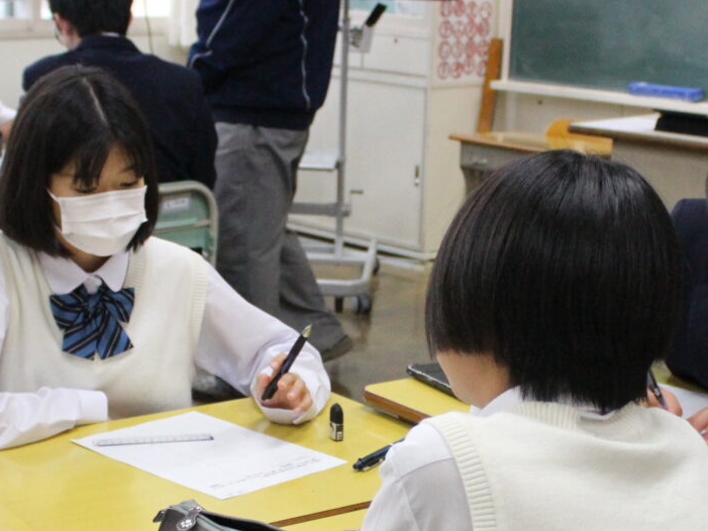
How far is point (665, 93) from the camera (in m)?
5.543
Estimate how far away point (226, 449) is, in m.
2.068
